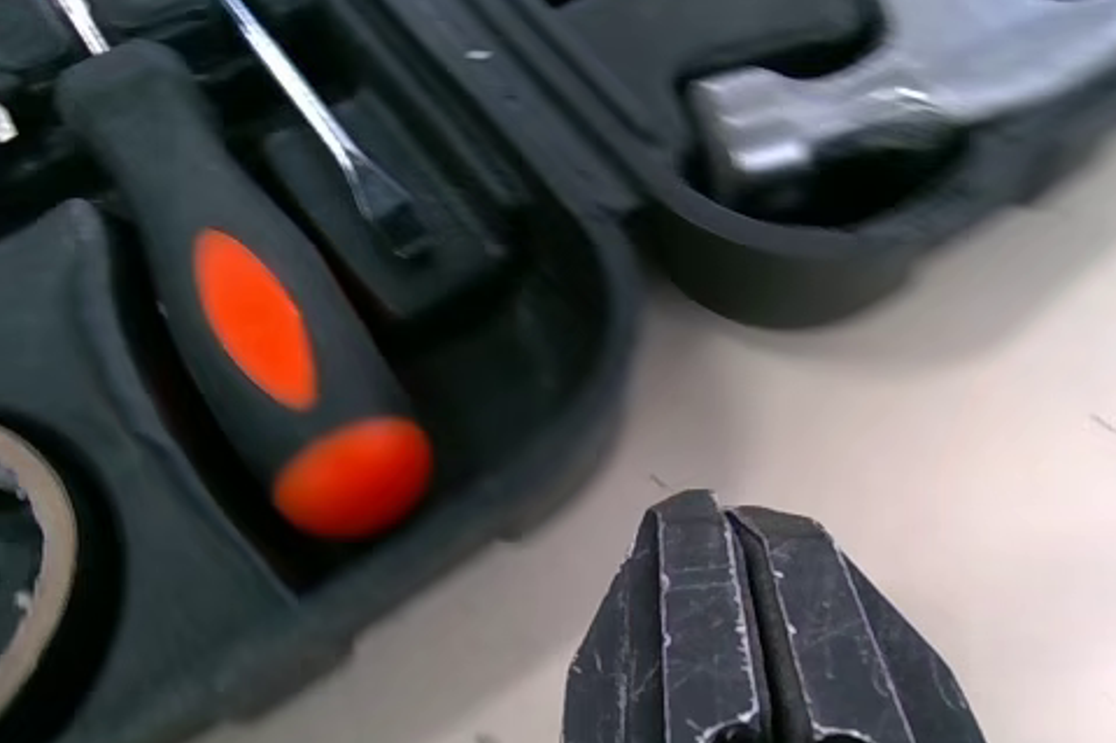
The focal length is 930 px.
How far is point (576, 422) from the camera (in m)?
0.123
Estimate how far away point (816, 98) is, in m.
0.153
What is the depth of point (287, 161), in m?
0.152
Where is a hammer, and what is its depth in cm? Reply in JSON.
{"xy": [958, 5], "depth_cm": 16.0}
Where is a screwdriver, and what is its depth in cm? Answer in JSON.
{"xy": [294, 383], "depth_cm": 12.8}
